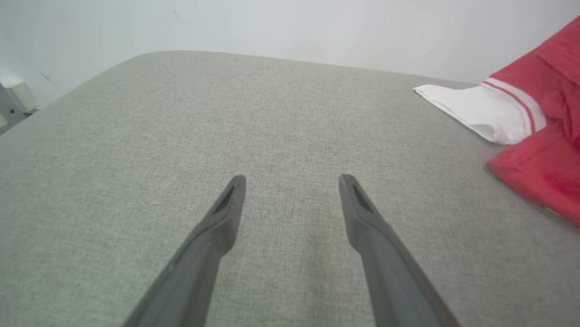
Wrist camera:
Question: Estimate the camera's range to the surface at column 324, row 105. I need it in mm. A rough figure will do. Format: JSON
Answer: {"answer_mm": 263}

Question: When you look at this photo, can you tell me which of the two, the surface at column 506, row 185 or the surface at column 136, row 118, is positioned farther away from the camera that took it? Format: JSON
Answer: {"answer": "surface at column 136, row 118"}

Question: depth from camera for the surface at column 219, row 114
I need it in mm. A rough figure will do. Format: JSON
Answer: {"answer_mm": 239}

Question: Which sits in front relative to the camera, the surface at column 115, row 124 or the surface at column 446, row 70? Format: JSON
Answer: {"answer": "surface at column 115, row 124"}

